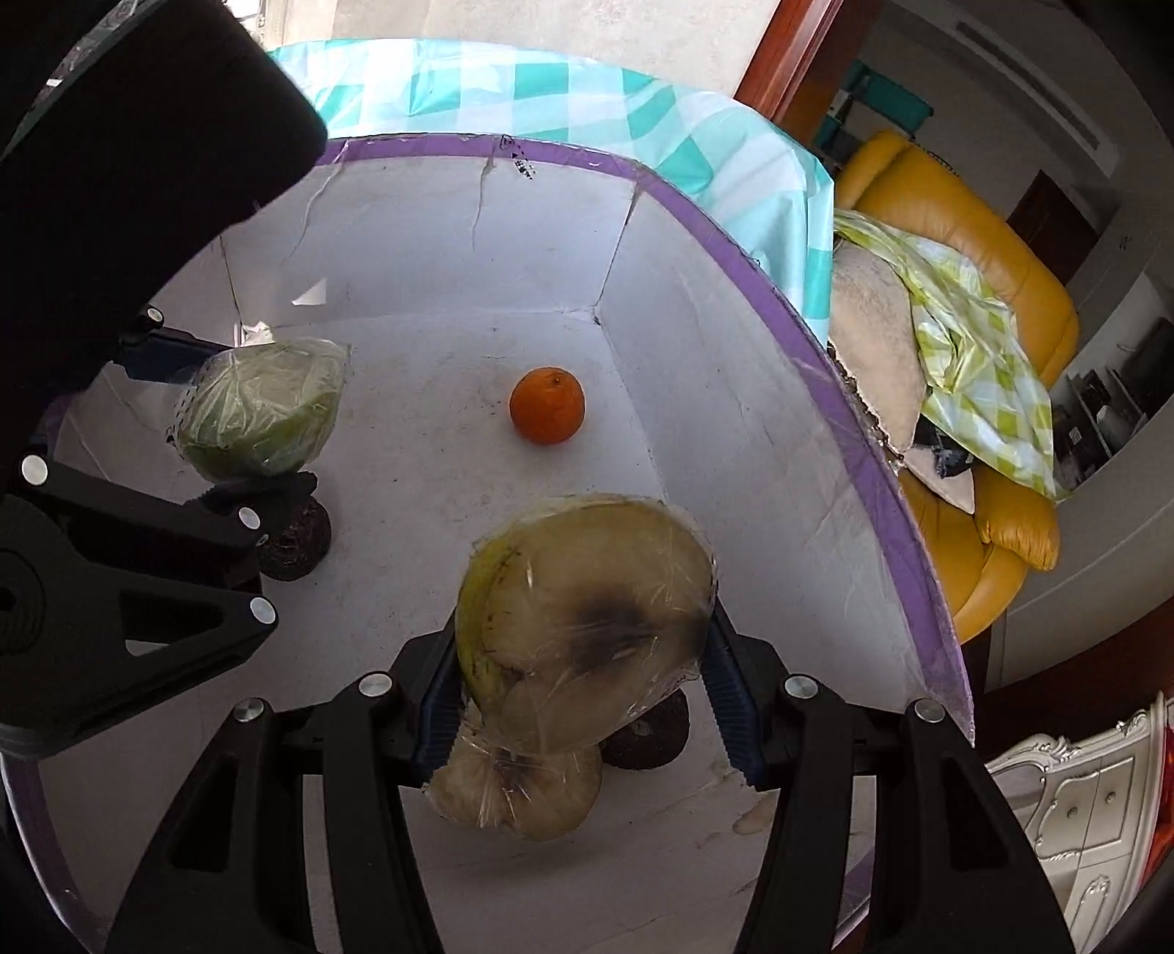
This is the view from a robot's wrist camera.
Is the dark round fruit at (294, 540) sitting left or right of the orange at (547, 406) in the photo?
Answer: Left
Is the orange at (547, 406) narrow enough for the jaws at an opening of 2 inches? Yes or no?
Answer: Yes
